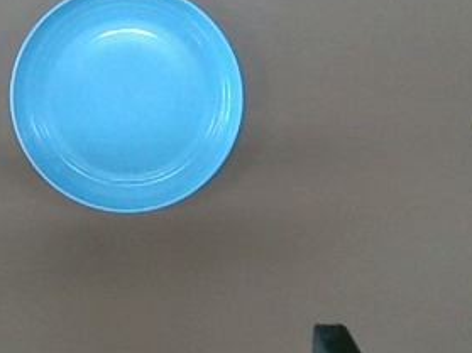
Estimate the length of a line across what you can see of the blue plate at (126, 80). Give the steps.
Physical size ≈ 19.7 cm
Edge pixels: (10, 97), (242, 97)
Size in the image = 242 - 10 = 232 px
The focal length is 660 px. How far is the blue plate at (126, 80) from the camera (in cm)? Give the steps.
Depth = focal length × physical size / size in the image = 660 × 19.7 / 232 = 56.0 cm
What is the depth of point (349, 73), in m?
0.584
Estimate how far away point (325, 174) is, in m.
0.595
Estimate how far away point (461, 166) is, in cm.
59.7
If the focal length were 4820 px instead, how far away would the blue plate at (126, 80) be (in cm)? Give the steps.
Depth = focal length × physical size / size in the image = 4820 × 19.7 / 232 = 409.3 cm
